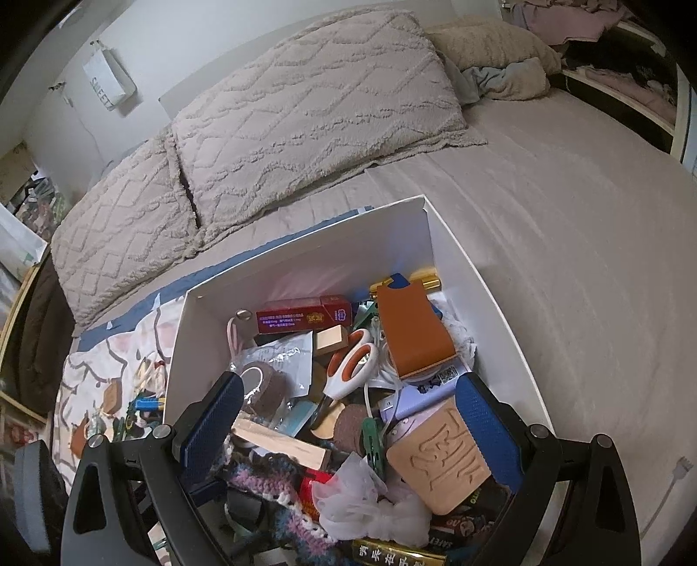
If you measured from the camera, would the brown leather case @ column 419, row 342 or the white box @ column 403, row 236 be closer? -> the brown leather case
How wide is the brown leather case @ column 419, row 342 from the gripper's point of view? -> 1.7 inches
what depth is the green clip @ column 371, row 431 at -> 6.9 inches
